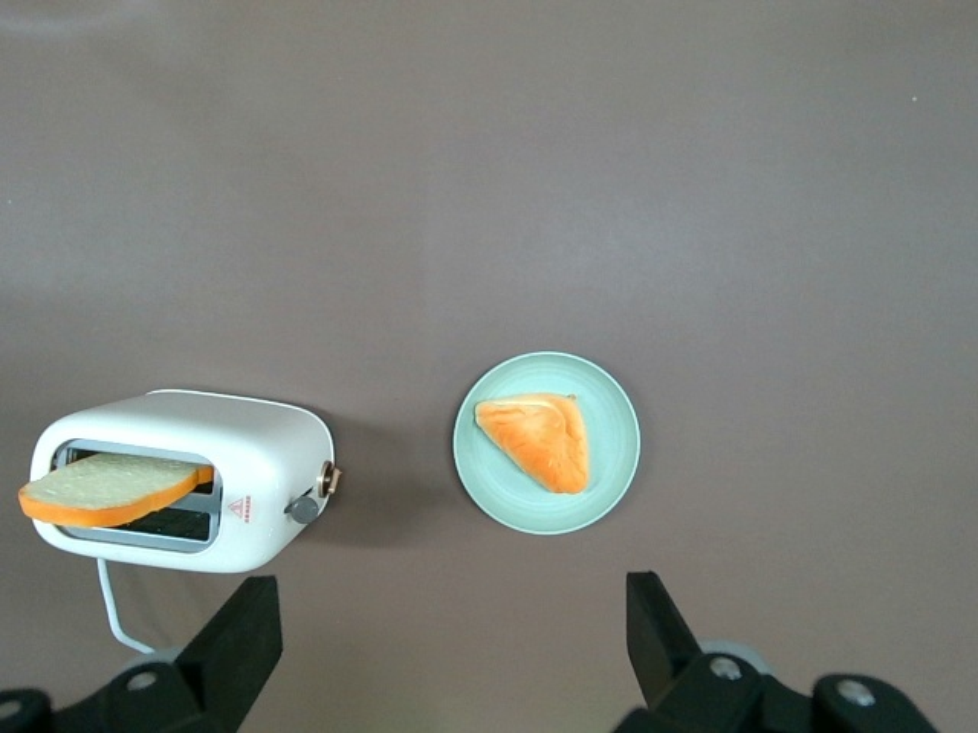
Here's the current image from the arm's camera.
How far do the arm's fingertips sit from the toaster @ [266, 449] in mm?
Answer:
411
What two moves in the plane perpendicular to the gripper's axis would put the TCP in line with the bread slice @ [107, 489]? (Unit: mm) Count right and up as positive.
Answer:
[-303, -84]
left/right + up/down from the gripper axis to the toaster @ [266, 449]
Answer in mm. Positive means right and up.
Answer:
[-194, -65]
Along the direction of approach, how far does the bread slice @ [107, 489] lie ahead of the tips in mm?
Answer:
303
